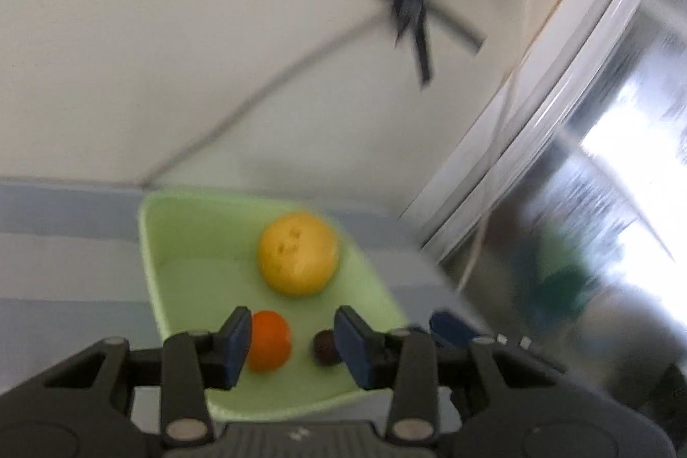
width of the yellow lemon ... 6.0 centimeters
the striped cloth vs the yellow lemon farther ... The yellow lemon
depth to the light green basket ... 28.4 centimeters
